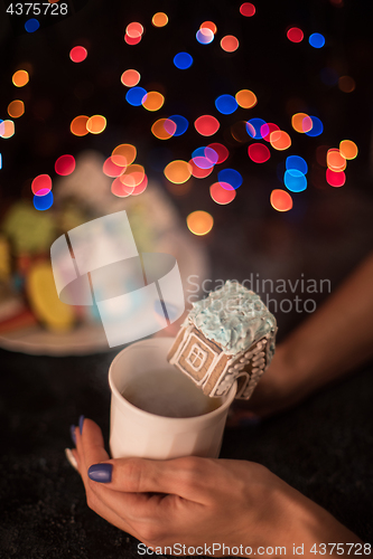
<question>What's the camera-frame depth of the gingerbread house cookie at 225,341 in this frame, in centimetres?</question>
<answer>25.2</answer>
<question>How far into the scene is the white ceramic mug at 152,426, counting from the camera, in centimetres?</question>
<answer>25.1</answer>
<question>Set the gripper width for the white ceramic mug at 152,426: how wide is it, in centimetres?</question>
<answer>9.2</answer>
